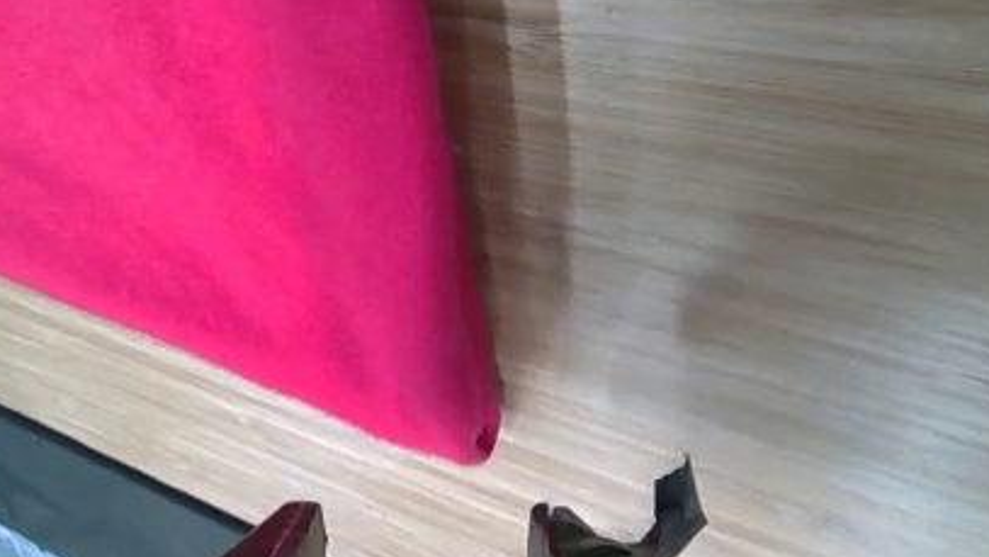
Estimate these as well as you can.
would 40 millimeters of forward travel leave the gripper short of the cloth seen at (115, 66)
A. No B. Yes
B
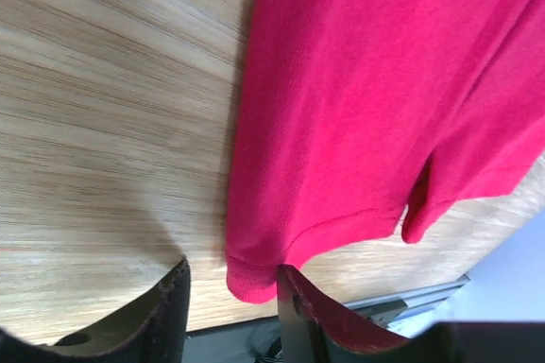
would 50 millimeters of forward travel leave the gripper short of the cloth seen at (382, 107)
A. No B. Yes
A
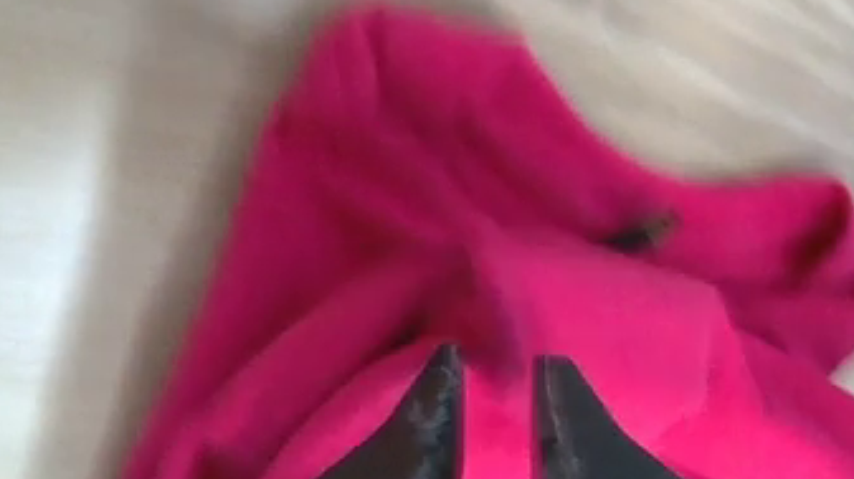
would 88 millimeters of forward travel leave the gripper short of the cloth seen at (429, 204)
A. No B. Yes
A
